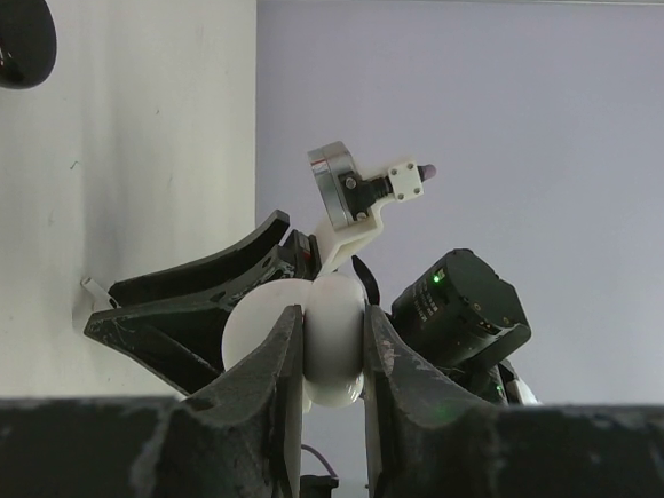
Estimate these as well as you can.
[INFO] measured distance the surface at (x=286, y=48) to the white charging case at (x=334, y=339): 75.9 centimeters.
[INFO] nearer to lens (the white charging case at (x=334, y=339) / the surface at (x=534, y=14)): The white charging case at (x=334, y=339).
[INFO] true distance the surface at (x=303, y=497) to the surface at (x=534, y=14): 83.4 centimeters.
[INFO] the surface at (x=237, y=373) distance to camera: 8.9 centimeters.
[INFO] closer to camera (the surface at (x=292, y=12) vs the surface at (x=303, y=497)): The surface at (x=303, y=497).
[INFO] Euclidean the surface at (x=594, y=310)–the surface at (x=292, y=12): 76.5 centimeters.
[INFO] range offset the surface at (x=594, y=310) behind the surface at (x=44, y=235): 58.1 centimeters.
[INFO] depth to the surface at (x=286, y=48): 78.8 centimeters.
